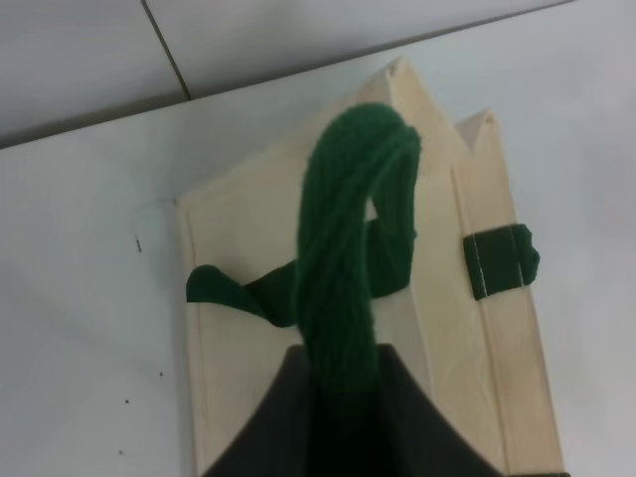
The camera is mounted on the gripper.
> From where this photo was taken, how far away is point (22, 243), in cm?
51.1 centimetres
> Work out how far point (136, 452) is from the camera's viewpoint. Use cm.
47.3 centimetres
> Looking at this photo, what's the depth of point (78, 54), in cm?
52.2 centimetres
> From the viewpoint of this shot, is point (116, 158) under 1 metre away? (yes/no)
yes
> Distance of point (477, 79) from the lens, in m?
0.539 metres
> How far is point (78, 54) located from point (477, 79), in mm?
348 millimetres
